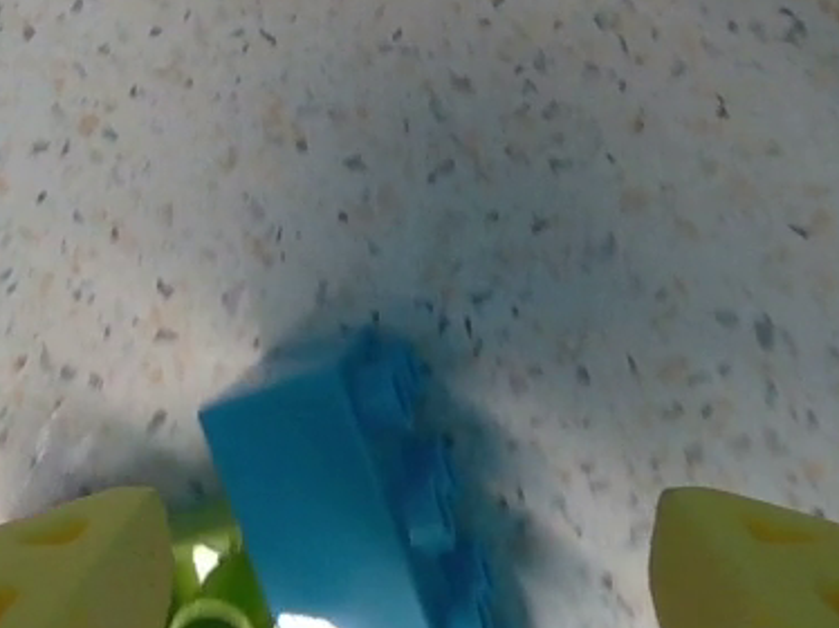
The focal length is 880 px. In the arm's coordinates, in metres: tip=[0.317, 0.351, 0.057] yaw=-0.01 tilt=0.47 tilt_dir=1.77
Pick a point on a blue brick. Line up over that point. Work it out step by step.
Blue brick: at (375, 582)
Spot straight below the gripper: (424, 474)
Error right in the image ≈ -0.006 m
Error up in the image ≈ -0.012 m
Image right, in the arm's axes = (cos(yaw), sin(yaw)) = (cos(-0.01), sin(-0.01)) = (1.000, -0.010)
Image up, in the arm's axes = (-sin(yaw), cos(yaw)) = (0.010, 1.000)
Move = error right × image right + error up × image up = -0.006 × (1.000, -0.010) + (-0.012) × (0.010, 1.000) = (-0.006, -0.012) m
Goal = tip + move = (0.317, 0.351) + (-0.006, -0.012) = (0.311, 0.339) m
Distance to move = √((-0.006)² + (-0.012)²) = 0.013 m
Already lined up (within 0.02 m)? 0.013 < 0.02, so yes
